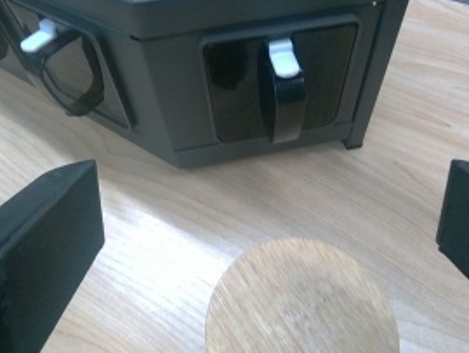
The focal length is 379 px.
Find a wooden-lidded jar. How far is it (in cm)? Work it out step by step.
Location: (301, 300)
Endpoints: (211, 298), (384, 298)
Size in the image = 384 − 211 = 173 px
Physical size ≈ 6.4 cm
Distance from the camera = focal length × physical size / size in the image = 379 × 6.4 / 173 = 14.0 cm
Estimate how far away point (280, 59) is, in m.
0.189
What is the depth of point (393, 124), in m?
0.299
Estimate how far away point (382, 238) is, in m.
0.242
